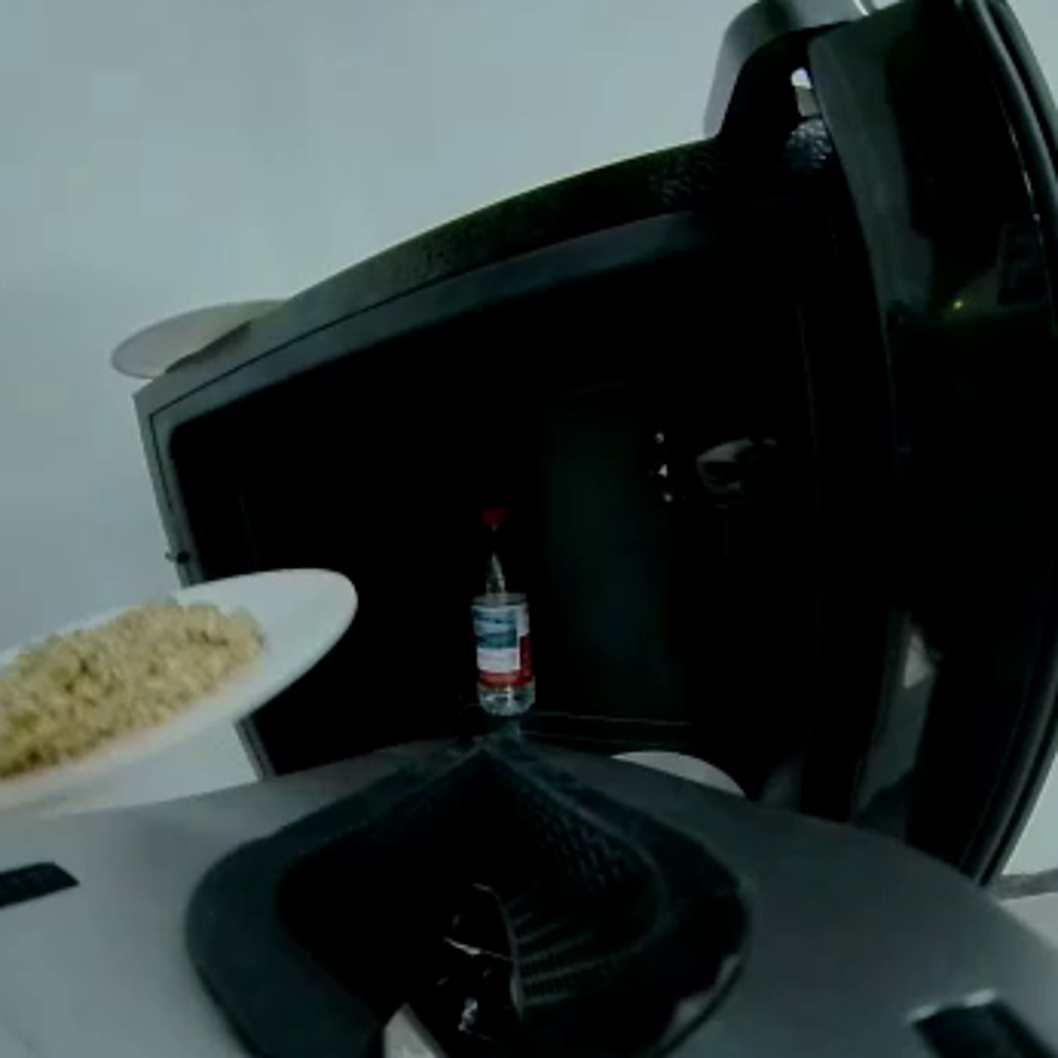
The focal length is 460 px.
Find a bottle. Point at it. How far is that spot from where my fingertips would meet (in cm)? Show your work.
Where the fingertips would meet: at (455, 727), depth ≈ 10.7 cm
Bottle: at (499, 613), depth ≈ 46.7 cm
Ahead = object depth − fingertip depth = 46.7 − 10.7 = 36.0 cm
Right of the fingertips ≈ 2.3 cm
Down from the fingertips ≈ 5.2 cm
Distance = √(ahead² + right² + down²) = √(36.0² + 2.3² + 5.2²) = 36.4 cm
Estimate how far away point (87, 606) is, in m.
0.427
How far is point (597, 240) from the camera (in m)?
0.125
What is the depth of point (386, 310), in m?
0.161
